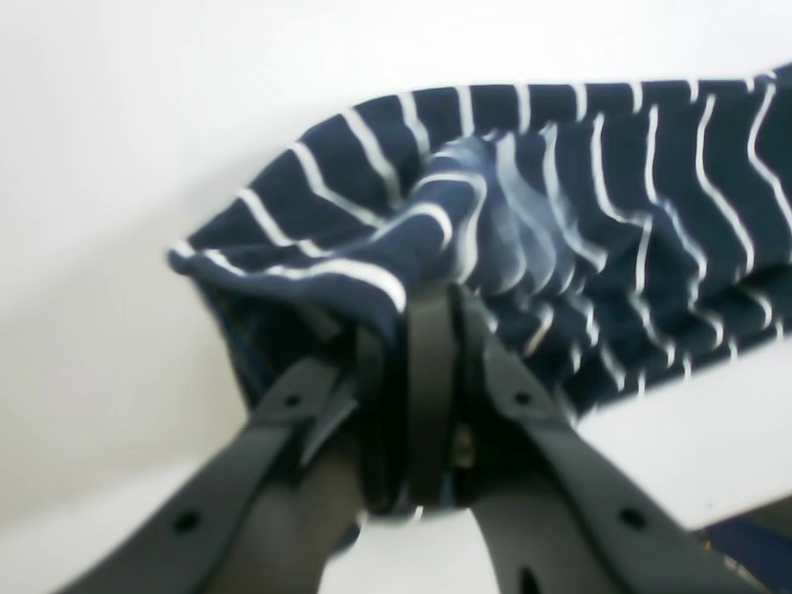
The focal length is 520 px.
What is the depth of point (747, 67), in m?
0.258
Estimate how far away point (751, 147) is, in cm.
23.9
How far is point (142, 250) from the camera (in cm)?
23.3
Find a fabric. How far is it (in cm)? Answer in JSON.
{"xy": [662, 218], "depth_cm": 22.8}
